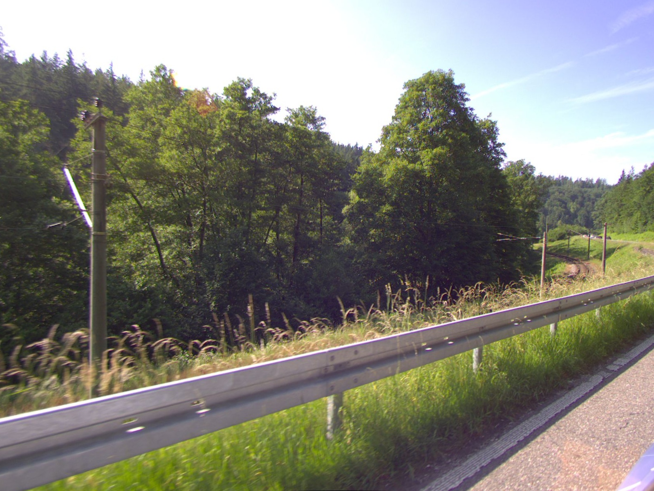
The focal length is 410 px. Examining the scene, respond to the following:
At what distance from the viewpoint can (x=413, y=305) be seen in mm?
42250

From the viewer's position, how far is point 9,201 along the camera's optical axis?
25.9 metres

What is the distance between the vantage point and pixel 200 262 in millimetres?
28719

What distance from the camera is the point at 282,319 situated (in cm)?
3075

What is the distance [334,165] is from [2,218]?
33486mm

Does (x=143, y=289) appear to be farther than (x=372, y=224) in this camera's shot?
No

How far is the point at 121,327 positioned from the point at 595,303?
2282 cm

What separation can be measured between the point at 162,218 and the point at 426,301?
27.0m

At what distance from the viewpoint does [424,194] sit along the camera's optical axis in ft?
135

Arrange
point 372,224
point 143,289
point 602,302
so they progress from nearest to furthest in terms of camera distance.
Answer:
point 602,302
point 143,289
point 372,224

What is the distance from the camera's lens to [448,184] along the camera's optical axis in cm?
3795

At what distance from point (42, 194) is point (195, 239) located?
15.9 metres

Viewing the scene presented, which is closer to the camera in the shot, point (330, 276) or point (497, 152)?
point (330, 276)

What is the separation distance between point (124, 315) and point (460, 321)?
831 inches

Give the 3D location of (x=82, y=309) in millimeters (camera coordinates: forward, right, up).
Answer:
(25757, -15028, -3773)

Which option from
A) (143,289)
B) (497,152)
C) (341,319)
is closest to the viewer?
(143,289)

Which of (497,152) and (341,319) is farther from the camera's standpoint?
(497,152)

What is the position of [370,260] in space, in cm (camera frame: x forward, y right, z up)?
(3950, 426, -144)

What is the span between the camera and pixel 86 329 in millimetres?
22917

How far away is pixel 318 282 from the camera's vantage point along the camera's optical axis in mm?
32935

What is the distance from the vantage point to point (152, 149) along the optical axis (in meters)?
37.4

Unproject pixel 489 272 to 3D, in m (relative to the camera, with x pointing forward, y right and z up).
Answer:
(45.50, 18.50, -2.96)

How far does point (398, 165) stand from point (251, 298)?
1893 centimetres
